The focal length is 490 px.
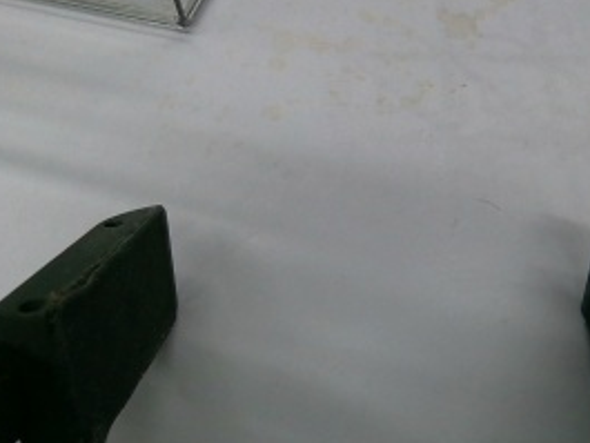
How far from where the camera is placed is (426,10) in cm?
13.6

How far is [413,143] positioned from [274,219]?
39 mm

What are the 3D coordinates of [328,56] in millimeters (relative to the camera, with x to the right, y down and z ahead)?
(9, -45, 130)

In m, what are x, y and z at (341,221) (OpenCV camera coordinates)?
(0.011, 0.000, 0.109)

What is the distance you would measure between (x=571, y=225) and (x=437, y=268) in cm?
3.3

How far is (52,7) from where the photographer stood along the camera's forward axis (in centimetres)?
14.5

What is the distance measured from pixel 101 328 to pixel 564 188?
10.1 cm

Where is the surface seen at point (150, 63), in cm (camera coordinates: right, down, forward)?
(-3.8, -4.2, 13.3)

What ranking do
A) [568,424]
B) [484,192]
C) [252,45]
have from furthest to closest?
[252,45] > [484,192] > [568,424]

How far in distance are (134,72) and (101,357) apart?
0.087m

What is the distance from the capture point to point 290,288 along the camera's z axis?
0.338ft

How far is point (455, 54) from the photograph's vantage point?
0.128 metres

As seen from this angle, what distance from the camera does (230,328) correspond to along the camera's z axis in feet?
0.329

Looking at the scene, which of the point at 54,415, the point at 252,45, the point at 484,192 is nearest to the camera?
the point at 54,415

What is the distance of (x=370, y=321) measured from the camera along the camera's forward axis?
3.88 inches

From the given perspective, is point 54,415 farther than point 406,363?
No

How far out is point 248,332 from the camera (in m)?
0.100

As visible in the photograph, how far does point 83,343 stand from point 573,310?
9.1 cm

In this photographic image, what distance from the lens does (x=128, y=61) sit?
5.28 inches

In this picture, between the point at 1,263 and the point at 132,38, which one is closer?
the point at 1,263

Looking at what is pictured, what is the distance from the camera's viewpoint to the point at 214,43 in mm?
135

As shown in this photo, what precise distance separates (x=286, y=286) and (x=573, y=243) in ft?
0.211
